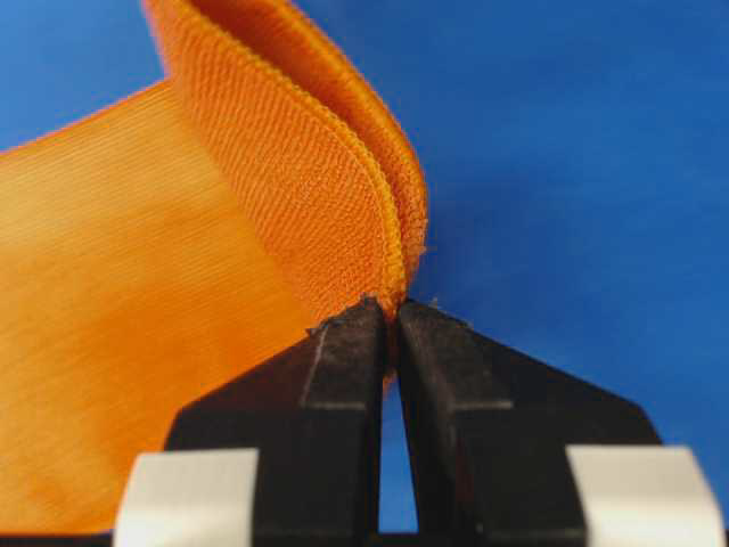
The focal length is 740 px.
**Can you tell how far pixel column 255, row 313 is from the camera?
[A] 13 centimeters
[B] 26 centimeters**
B

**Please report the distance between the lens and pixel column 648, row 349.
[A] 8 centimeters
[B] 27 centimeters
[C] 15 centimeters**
B

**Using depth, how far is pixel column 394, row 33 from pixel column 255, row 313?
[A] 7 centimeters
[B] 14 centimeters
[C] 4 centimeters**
B

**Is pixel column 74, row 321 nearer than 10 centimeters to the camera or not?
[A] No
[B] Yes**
A

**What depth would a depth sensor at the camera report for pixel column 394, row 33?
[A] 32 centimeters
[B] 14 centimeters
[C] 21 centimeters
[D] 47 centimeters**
A

